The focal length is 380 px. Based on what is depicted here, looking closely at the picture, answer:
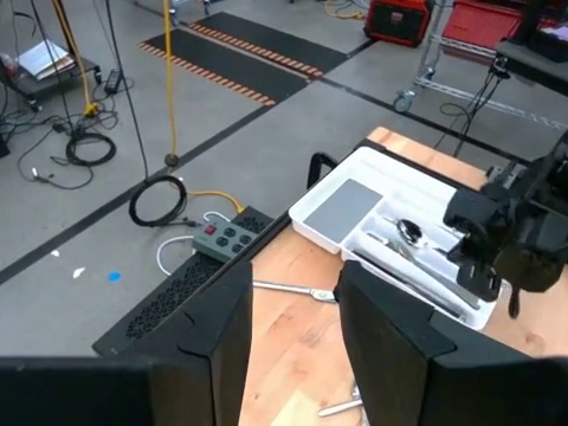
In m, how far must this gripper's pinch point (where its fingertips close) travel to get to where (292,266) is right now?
0.622

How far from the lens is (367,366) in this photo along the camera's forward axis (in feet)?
0.283

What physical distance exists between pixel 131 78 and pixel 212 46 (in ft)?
2.687

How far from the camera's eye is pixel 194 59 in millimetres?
3176

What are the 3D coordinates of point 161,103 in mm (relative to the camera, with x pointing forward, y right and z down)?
(2708, -882, -785)

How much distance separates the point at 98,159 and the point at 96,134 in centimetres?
25.8

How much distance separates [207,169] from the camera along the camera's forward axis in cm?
223.7

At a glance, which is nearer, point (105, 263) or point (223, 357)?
point (223, 357)

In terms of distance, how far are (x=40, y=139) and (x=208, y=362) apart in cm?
281.6

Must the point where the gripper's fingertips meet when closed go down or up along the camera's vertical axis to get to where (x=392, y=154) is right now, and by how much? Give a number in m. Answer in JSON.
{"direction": "up", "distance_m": 0.162}

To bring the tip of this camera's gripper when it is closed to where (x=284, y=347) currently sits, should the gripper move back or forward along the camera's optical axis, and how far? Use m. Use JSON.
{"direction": "forward", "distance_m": 0.507}

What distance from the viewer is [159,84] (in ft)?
9.476

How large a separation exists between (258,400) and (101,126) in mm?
2425

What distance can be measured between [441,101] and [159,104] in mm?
2084

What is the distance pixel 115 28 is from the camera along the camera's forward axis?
3538 millimetres

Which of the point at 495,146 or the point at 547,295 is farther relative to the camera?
the point at 495,146

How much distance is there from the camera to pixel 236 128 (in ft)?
8.319

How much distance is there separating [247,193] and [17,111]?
1.754 metres

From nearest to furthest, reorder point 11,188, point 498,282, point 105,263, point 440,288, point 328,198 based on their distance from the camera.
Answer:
1. point 498,282
2. point 440,288
3. point 328,198
4. point 105,263
5. point 11,188

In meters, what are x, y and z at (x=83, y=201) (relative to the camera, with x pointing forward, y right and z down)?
(2.008, -1.086, -0.061)

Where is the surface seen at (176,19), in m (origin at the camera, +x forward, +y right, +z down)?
(3.759, -1.071, -1.926)

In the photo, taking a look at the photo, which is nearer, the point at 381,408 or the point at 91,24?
the point at 381,408

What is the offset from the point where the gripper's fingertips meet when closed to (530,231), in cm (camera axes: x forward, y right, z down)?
(31.1, 25.9, 0.0)

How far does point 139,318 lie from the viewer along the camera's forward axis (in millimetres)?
925

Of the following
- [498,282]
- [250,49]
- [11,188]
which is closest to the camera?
[498,282]

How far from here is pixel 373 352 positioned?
83 millimetres

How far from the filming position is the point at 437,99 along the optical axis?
2935mm
